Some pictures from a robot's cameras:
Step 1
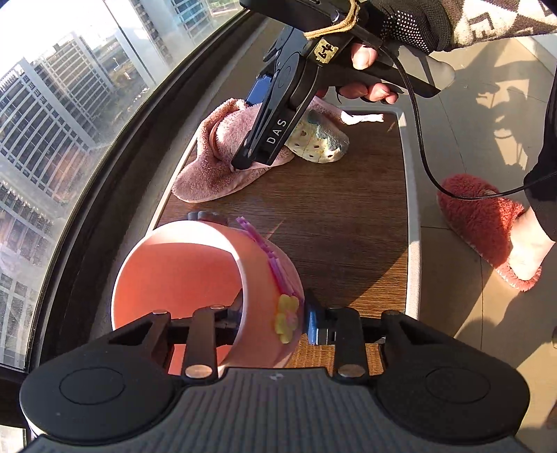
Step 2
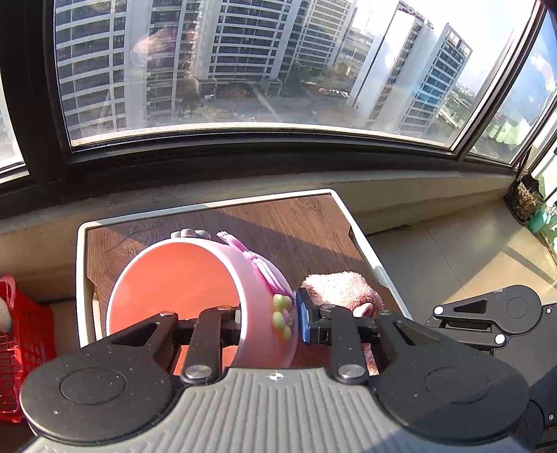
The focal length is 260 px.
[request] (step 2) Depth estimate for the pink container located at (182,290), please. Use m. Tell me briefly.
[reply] Estimated at 0.156 meters.
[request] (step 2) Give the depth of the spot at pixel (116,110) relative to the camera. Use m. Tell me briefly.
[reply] 0.300 meters or so.
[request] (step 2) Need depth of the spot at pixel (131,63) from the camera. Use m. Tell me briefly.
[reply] The depth is 0.259 meters.
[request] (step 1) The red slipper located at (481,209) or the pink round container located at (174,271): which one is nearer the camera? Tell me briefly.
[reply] The pink round container is closer to the camera.
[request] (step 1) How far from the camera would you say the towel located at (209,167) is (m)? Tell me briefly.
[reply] Maybe 0.253 meters.
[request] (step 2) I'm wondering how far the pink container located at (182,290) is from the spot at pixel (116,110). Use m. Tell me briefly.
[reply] Somewhere around 0.311 meters.
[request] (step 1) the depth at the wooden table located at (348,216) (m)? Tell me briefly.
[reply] I'd say 0.212 meters.
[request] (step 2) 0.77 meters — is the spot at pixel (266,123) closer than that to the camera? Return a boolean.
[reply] true
